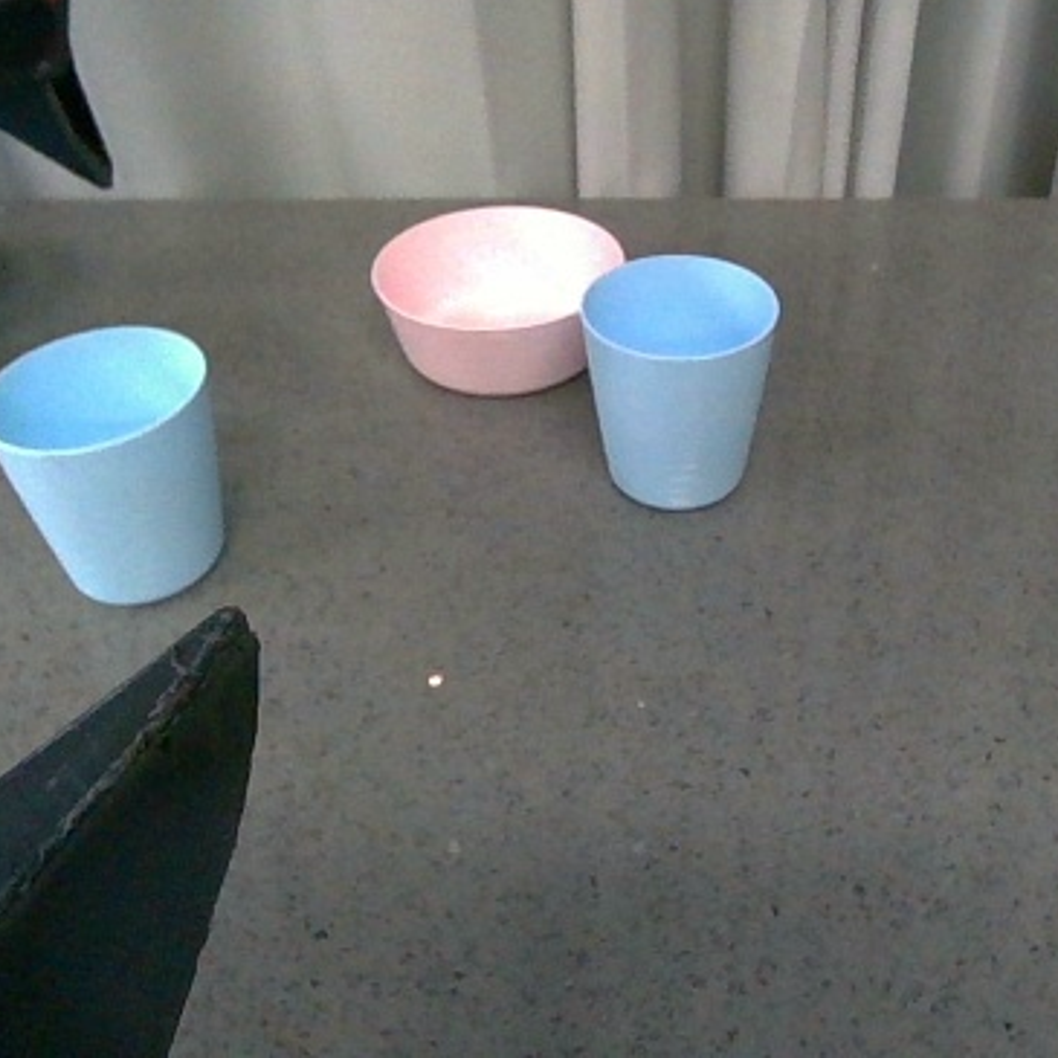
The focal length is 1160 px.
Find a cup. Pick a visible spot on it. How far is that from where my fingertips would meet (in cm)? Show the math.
Where the fingertips would meet: pixel (726, 635), depth ≈ 10.0 cm
Cup: pixel (108, 476), depth ≈ 38.7 cm
Forward = object depth − fingertip depth = 38.7 − 10.0 = 28.7 cm
Right of the fingertips ≈ -18.5 cm
Down from the fingertips ≈ 1.1 cm
Total distance = √(forward² + right² + down²) = √(28.7² + (-18.5)² + 1.1²) = 34.2 cm
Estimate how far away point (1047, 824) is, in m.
0.35
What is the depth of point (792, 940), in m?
0.32
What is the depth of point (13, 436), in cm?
40.0
